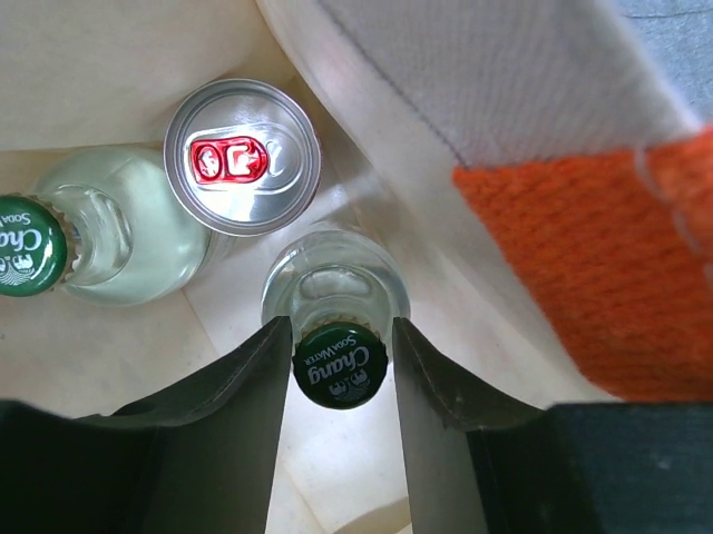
[request] Can the hand, opened 10 cm, get around the can?
[reply] Yes.
[request] Of the grey cloth at 674,28 and the can, which has the smaller depth?
[reply] The can is in front.
